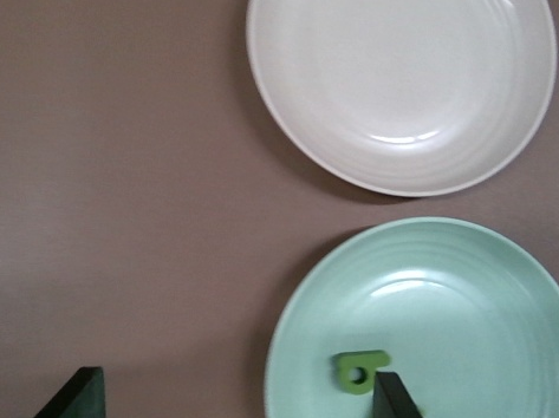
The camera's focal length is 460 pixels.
The scene depth at the spot at pixel (160,399) is 10.7 inches.
The distance separating the spot at pixel (511,154) and the spot at pixel (274,85) is roughly 6.0 inches.
Looking through the camera, the spot at pixel (293,321) is about 10.4 inches away.
The spot at pixel (511,154) lies at roughly 11.3 inches from the camera.
